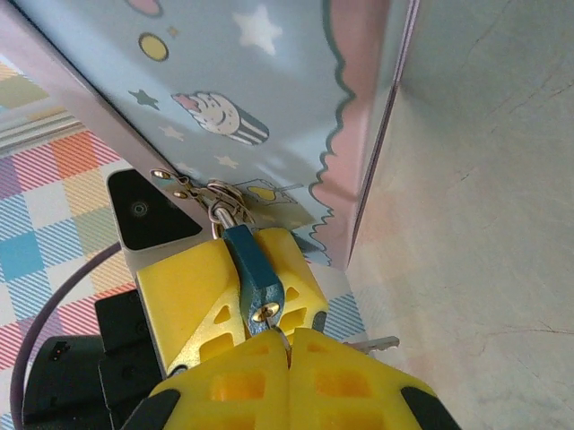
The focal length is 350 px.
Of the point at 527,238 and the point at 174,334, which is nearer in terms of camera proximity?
the point at 174,334

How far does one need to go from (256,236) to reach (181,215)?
8.8cm

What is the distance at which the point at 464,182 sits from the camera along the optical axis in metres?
0.18

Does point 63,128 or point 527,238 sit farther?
point 63,128

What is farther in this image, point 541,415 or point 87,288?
point 87,288

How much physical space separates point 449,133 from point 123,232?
171 mm

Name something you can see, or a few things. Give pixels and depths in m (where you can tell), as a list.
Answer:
- padlock (254, 274): 0.093 m
- key (379, 342)
- tin box (269, 90)

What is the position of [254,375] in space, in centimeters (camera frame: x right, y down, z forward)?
(-0.6, 3.2, 7.1)

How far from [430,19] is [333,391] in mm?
171

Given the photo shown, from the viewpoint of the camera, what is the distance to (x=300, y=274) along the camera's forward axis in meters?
0.11

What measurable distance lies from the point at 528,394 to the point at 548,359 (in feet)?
0.14

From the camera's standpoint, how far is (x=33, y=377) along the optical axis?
0.634 feet

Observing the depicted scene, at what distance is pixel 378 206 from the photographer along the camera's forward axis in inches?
13.49

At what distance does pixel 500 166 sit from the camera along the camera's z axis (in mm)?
153

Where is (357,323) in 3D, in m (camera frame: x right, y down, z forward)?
(0.159, 0.230, 0.750)

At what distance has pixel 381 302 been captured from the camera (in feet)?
1.52

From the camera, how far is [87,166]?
0.77 metres

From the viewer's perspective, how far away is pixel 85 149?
2.530 feet
